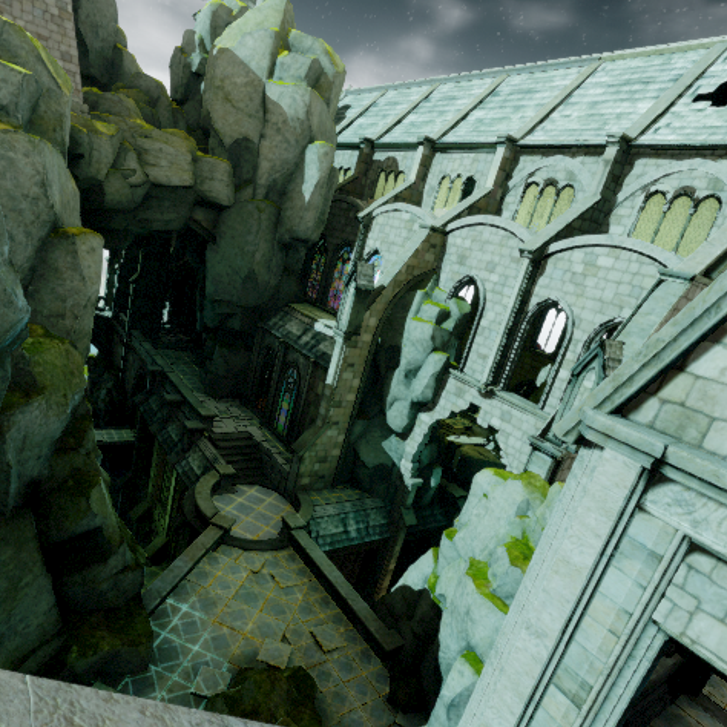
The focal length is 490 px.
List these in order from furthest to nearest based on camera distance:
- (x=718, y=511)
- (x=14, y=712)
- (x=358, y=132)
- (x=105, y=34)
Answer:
(x=358, y=132) > (x=105, y=34) > (x=718, y=511) > (x=14, y=712)

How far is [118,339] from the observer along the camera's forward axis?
4387cm

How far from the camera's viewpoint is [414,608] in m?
18.5

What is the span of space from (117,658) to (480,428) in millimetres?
32282

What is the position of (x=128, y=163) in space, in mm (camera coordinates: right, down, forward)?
(-12013, -10107, 24317)

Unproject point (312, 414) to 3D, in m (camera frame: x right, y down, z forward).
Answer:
(-3.00, 2.93, 27.34)

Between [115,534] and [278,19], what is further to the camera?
[278,19]

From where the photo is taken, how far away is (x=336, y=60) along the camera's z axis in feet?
98.7

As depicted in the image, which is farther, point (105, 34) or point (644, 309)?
point (105, 34)

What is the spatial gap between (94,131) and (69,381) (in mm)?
13899

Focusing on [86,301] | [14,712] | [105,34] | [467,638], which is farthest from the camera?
[105,34]

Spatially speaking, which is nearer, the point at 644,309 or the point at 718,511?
the point at 718,511

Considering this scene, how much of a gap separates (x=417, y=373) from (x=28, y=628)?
749 inches

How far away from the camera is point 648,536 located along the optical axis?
17.2ft

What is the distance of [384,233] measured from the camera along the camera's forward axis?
96.4 ft

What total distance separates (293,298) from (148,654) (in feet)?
74.6

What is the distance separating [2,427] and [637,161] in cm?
2560

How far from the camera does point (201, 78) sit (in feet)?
117

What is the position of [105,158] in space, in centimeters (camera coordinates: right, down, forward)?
(-1166, -915, 2143)

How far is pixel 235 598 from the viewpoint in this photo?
1825cm

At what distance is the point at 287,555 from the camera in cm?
2169

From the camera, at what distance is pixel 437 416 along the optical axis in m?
25.4

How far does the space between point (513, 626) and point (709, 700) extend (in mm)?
8263
